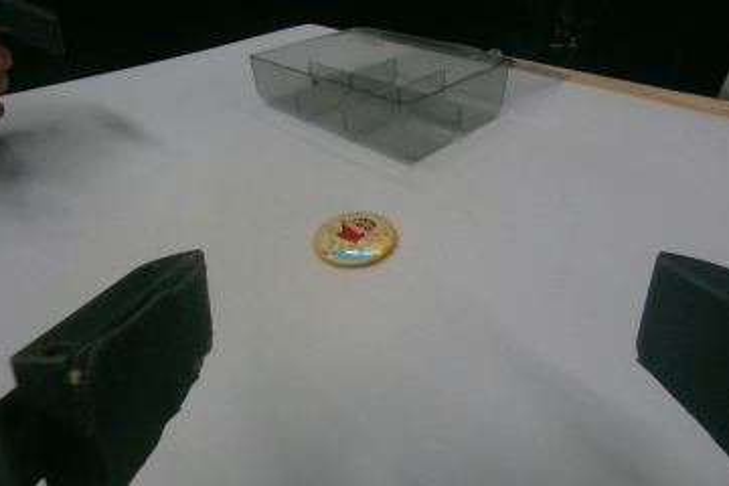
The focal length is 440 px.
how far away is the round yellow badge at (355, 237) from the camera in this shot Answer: 23.4 centimeters
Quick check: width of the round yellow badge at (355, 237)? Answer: 4.4 centimeters
